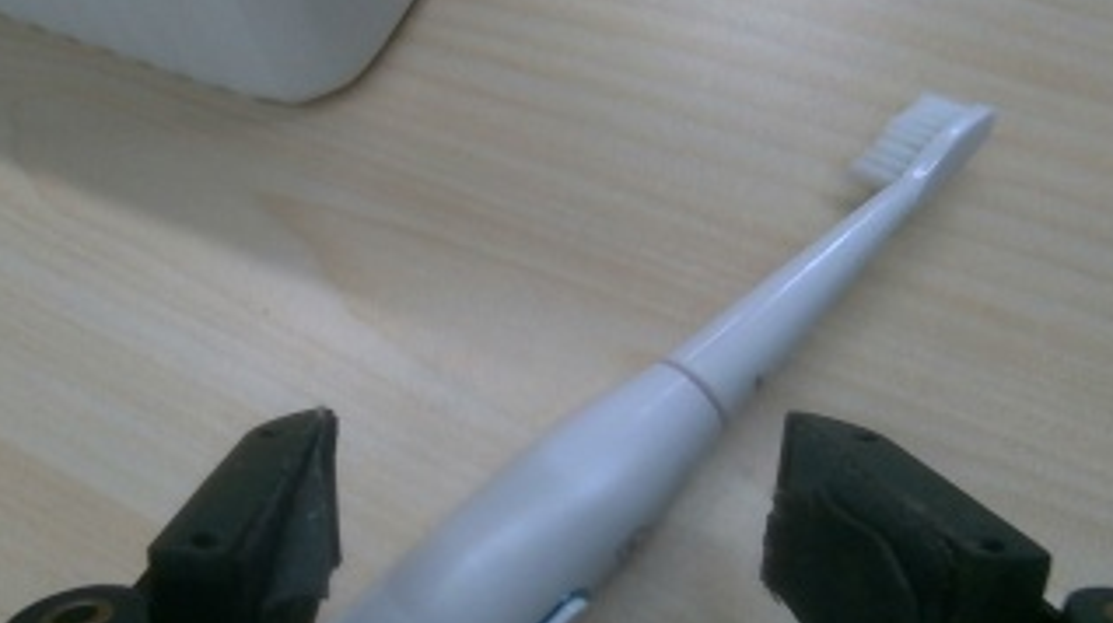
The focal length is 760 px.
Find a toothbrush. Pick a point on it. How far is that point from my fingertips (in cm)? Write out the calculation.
Where the fingertips would meet: at (545, 453), depth ≈ 11.2 cm
Toothbrush: at (484, 593), depth ≈ 11.8 cm
Forward = object depth - fingertip depth = 11.8 - 11.2 = 0.6 cm
Right of the fingertips ≈ -0.9 cm
Down from the fingertips ≈ 2.2 cm
Straight-line distance = √(forward² + right² + down²) = √(0.6² + (-0.9)² + 2.2²) = 2.5 cm
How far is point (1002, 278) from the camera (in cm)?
14.4
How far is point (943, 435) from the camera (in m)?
0.136
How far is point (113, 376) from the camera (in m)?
0.156
